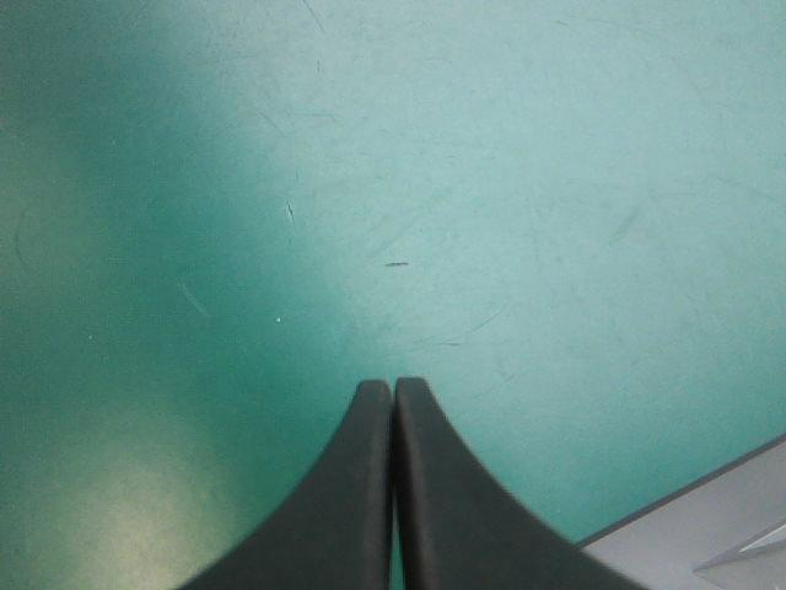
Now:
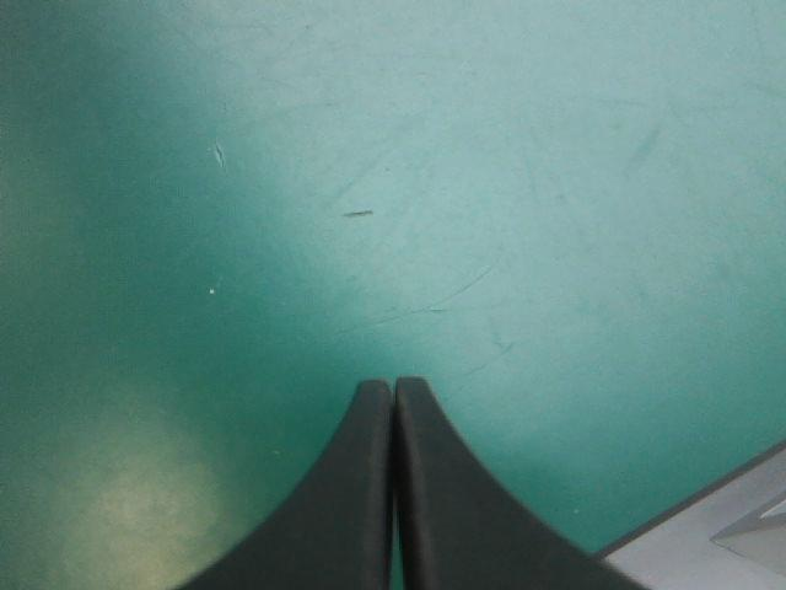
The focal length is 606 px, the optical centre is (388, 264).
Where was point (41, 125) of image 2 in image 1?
[157, 185]
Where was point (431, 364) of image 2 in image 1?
[448, 386]
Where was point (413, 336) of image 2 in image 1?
[435, 363]
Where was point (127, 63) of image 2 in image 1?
[224, 139]
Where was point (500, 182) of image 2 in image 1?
[509, 245]
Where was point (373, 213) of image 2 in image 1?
[409, 264]
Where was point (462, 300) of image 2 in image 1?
[475, 337]
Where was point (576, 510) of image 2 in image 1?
[558, 510]
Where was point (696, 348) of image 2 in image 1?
[661, 386]
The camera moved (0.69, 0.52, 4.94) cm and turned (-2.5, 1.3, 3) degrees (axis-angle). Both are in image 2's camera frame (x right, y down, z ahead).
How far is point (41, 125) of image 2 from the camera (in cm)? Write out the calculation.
Same point in image 1: (157, 185)
Lens distortion: small
Without the rotation = (157, 185) rotated by (2.5, -1.3, -3) degrees = (135, 170)
Parallax in x = 135 − 41 = 94 px
Pixels from centre = 135 − 388 = -253 px
Depth = (focal length × move right − pixels from centre × move ahead) ÷ parallax = (606 × 0.69 − (-253) × 4.94) ÷ 94 = (418.14 − (-1249.82)) ÷ 94 = 1667.96 ÷ 94 = 17.7 cm
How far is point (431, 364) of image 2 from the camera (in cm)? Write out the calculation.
Same point in image 1: (448, 386)
Lens distortion: small
Without the rotation = (448, 386) rotated by (2.5, -1.3, -3) degrees = (439, 356)
Parallax in x = 439 − 431 = 8 px, too small to triangulate
Estimated depth ≈ 17.7 cm
